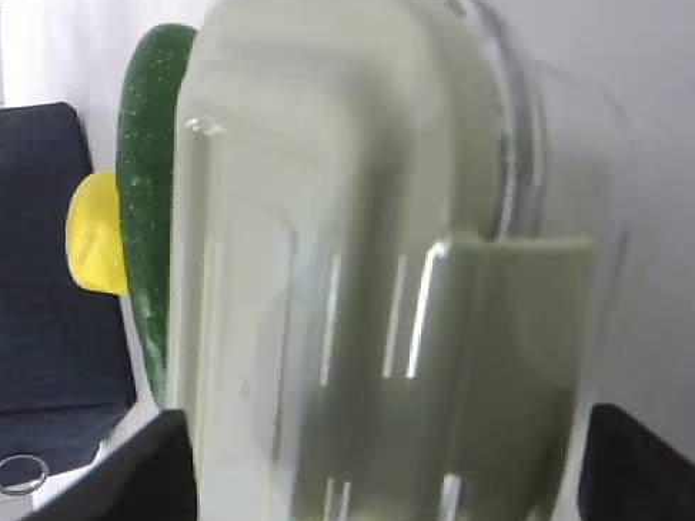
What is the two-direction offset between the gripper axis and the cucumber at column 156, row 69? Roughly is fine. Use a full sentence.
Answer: To face the cucumber at column 156, row 69 head-on, the hand should translate 8 cm left and 5 cm up.
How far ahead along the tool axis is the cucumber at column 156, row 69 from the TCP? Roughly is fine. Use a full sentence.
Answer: Moving straight along its axis, the tool tip reaches the level of the cucumber at column 156, row 69 after 17 cm.
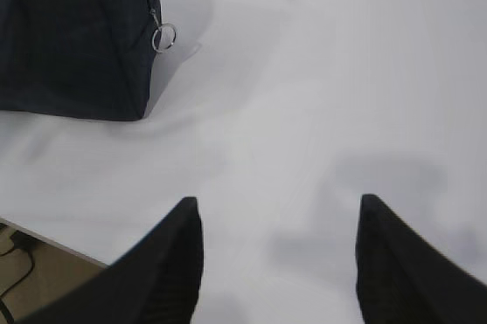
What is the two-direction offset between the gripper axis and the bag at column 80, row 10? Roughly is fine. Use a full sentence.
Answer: To face the bag at column 80, row 10 head-on, the hand should translate 14 cm left and 2 cm up.
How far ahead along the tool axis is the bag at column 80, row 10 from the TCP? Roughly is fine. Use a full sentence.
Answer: Moving straight along its axis, the tool tip reaches the level of the bag at column 80, row 10 after 24 cm.
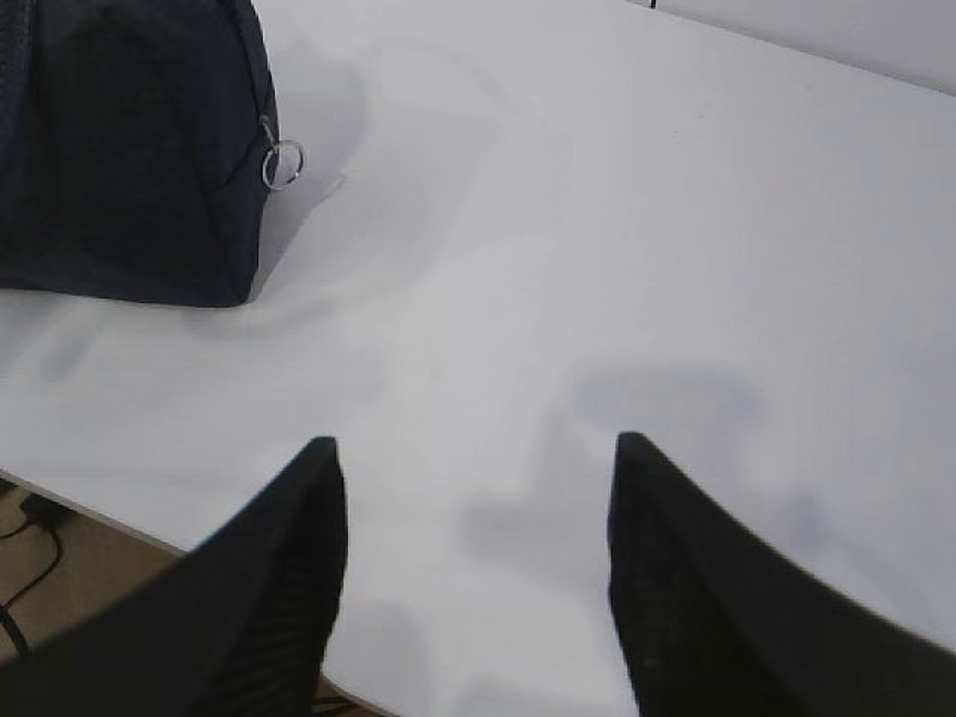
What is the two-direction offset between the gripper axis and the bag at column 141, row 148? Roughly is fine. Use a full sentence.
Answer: To face the bag at column 141, row 148 head-on, the hand should translate 15 cm left and 1 cm up.
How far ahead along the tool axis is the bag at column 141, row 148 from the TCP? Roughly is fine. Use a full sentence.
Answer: Moving straight along its axis, the tool tip reaches the level of the bag at column 141, row 148 after 25 cm.
